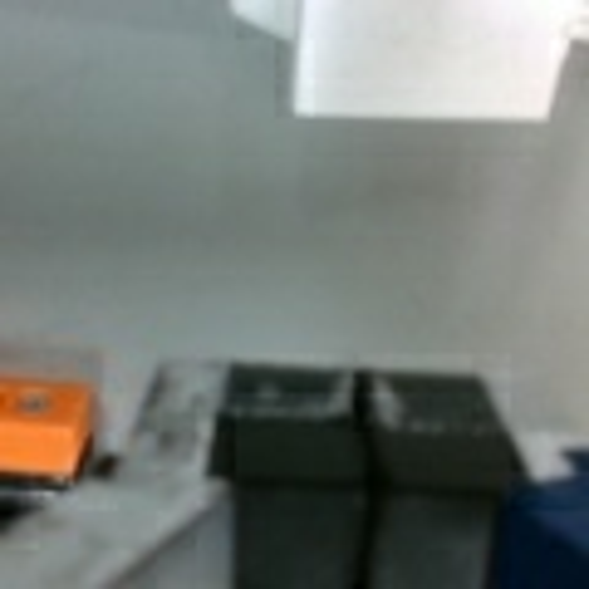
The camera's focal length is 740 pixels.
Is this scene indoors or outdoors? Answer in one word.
Indoors

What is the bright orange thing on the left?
It looks like an orange box-shaped object with a small dark mark on top.

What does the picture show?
A blurry view of two dark bins side by side against a plain grey wall, with an orange box-like object to the left, something dark blue to the right and a bright white shape at the top.

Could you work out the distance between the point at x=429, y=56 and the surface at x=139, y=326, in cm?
Approx. 8.8 centimeters.

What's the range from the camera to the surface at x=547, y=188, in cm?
Approx. 15.5 centimeters.

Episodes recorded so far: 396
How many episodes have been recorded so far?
So far, 396 episodes have been recorded.

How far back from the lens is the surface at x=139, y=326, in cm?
Approx. 16.8 centimeters.

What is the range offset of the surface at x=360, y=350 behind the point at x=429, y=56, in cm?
Approx. 5.5 centimeters.

